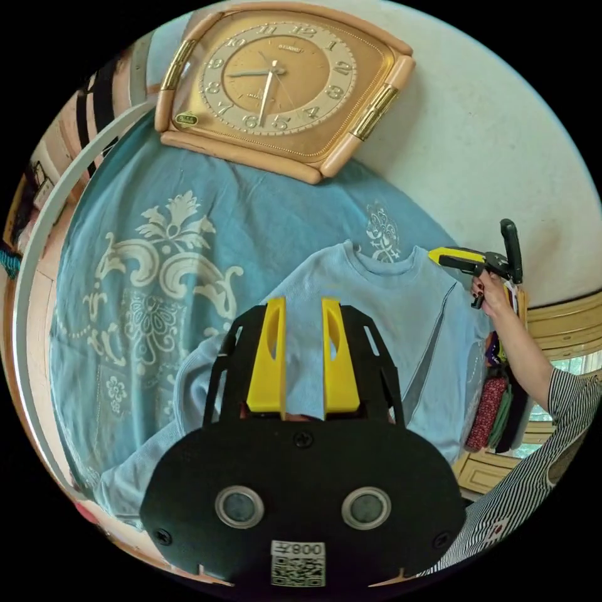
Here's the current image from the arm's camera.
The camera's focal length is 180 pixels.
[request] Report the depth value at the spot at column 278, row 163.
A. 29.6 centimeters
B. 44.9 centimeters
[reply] A. 29.6 centimeters
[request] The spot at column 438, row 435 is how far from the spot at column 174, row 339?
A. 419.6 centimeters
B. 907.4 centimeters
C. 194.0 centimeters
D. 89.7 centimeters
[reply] D. 89.7 centimeters
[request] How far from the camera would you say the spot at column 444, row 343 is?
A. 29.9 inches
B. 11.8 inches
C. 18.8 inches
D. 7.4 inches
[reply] C. 18.8 inches
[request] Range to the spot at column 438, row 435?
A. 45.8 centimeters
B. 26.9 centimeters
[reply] A. 45.8 centimeters
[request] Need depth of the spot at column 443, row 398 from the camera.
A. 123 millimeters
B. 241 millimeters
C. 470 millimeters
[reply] C. 470 millimeters
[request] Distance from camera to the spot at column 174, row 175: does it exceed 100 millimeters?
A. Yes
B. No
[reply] A. Yes
